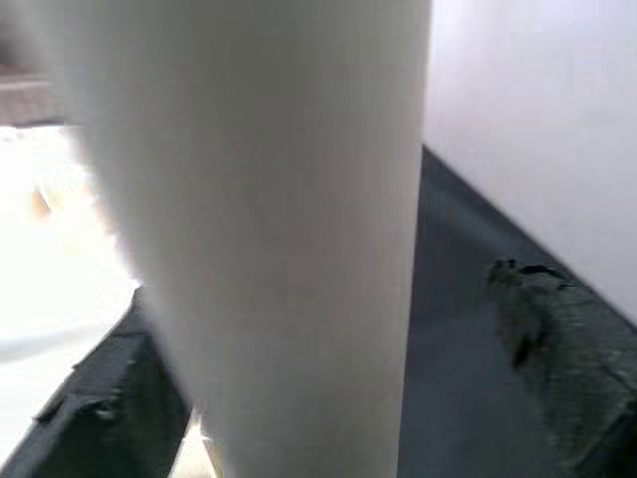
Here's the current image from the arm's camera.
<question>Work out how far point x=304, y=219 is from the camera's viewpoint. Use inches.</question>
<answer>1.9 inches</answer>
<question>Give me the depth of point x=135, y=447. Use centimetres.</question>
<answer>6.4 centimetres</answer>
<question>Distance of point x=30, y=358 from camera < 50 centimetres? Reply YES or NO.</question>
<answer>YES</answer>
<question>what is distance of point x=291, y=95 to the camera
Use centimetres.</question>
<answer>4.3 centimetres</answer>
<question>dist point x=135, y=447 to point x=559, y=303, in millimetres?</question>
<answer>78 millimetres</answer>
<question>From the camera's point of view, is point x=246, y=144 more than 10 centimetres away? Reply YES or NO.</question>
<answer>NO</answer>
